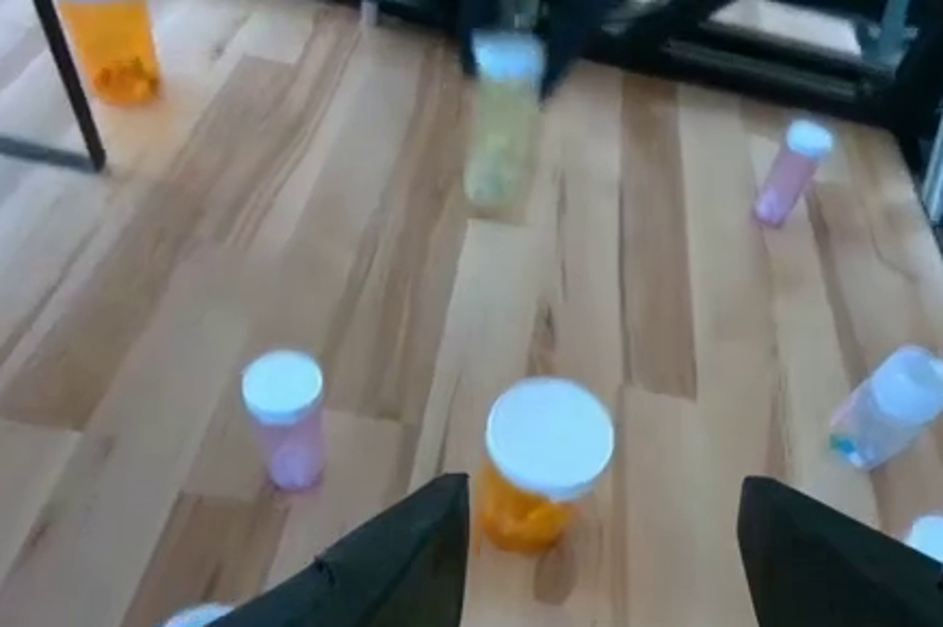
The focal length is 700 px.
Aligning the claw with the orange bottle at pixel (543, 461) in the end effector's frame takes 0.6 inches left and 1.9 inches down.
